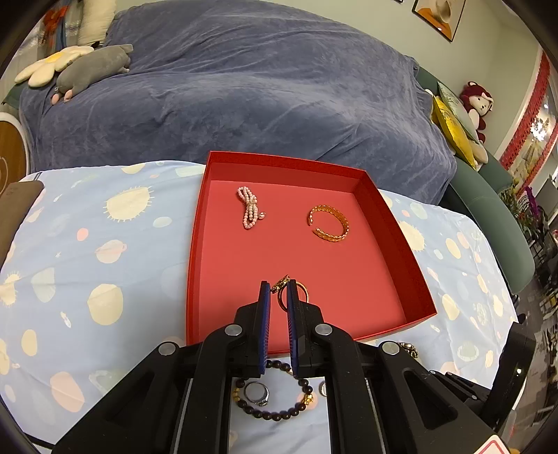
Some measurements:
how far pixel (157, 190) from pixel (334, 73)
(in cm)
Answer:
108.2
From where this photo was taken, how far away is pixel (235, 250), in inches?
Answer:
9.2
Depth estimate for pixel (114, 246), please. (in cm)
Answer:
19.2
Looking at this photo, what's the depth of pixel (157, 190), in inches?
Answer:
10.1
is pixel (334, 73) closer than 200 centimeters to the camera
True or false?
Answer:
True
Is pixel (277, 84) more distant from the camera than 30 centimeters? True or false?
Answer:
True
